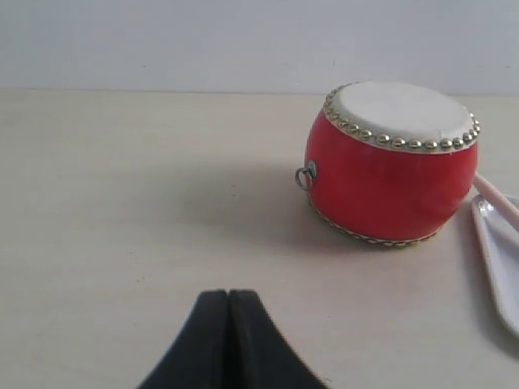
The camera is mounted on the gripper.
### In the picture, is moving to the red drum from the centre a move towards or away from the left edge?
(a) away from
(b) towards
(a) away from

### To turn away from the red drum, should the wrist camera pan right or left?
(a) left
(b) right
(a) left

